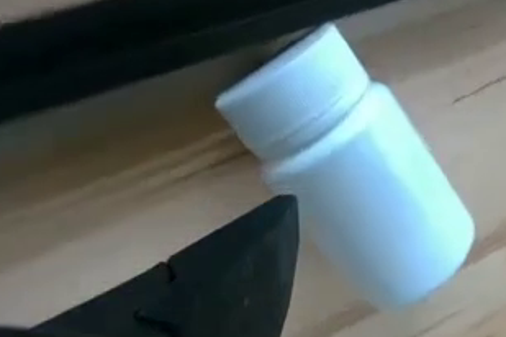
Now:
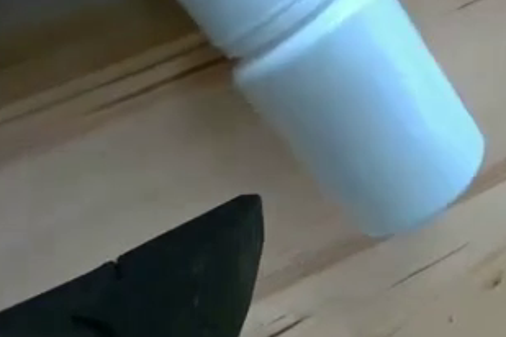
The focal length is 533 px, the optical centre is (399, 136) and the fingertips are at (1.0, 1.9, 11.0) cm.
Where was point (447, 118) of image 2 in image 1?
[442, 210]
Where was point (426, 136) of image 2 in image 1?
[425, 229]
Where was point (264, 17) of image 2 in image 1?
[291, 129]
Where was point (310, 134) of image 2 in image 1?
[326, 226]
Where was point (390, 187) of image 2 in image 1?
[393, 269]
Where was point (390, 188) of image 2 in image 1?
[393, 271]
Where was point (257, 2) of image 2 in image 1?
[286, 117]
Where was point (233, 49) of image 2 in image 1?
[264, 153]
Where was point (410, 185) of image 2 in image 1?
[408, 267]
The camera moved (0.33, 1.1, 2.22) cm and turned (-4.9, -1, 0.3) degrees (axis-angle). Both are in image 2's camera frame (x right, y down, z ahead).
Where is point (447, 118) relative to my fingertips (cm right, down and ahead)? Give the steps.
Same point in image 1: (442, 210)
Lens distortion: small
Corrected for the turn = (442, 210) rotated by (4.9, 1, -0.3) degrees = (451, 164)
Shift in y = 164 - 118 = 46 px
Pixels from centre = 164 - 136 = 28 px
Depth = (focal length · move down - pixels from centre · move ahead) / shift = (533 · 1.1 - 28 · 2.22) / 46 = (586.3 - 62.16) / 46 = 524.14 / 46 = 11.4 cm
Right of the camera = (x - centre x) · depth / focal length = (447 - 399) · 11.4 / 533 = 1.0 cm
Down from the camera = (y - centre y) · depth / focal length = (118 - 136) · 11.4 / 533 = -0.4 cm
From the fingertips = (right, down, depth) - fingertips = (1.0, -0.4, 11.4) - (1.0, 1.9, 11.0) = (0.0, -2.3, 0.4) cm
Between the fingers? no
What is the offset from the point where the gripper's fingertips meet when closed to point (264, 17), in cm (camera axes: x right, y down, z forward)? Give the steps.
Same point in image 1: (291, 129)
Lens distortion: small
Corrected for the turn = (291, 129) rotated by (4.9, 1, -0.3) degrees = (300, 84)
Shift in y = 84 - 17 = 67 px
Pixels from centre = 84 - 136 = -52 px
Depth = (focal length · move down - pixels from centre · move ahead) / shift = (533 · 1.1 - (-52) · 2.22) / 67 = (586.3 - (-115.44)) / 67 = 701.74 / 67 = 10.5 cm
Right of the camera = (x - centre x) · depth / focal length = (264 - 399) · 10.5 / 533 = -2.7 cm
Down from the camera = (y - centre y) · depth / focal length = (17 - 136) · 10.5 / 533 = -2.3 cm
From the fingertips = (right, down, depth) - fingertips = (-2.7, -2.3, 10.5) - (1.0, 1.9, 11.0) = (-3.7, -4.2, -0.5) cm
Between the fingers? no
